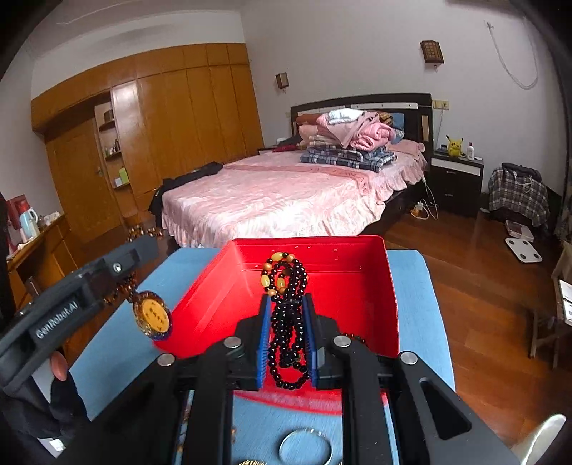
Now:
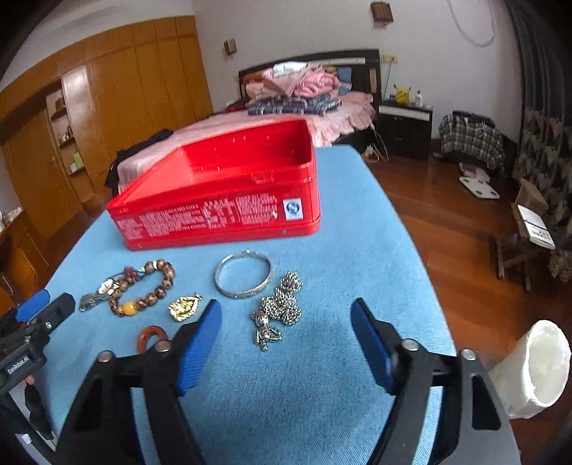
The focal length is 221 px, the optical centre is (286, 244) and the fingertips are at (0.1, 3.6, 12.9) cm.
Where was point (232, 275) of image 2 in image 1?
[294, 450]
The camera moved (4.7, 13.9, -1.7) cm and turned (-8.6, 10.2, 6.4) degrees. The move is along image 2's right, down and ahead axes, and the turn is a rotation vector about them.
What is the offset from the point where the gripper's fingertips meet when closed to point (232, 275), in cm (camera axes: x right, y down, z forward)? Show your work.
Same point in image 1: (294, 450)
Lens distortion: too large to triangulate
Depth ≈ 18.0 cm
Right of the camera ≈ -4.5 cm
Down from the camera ≈ 2.7 cm
Offset = (right, down, depth) − fingertips = (-4.5, 2.7, 18.0) − (0.1, 3.6, 12.9) = (-4.6, -0.9, 5.1) cm
If I closed now, would that point be between the fingertips? no
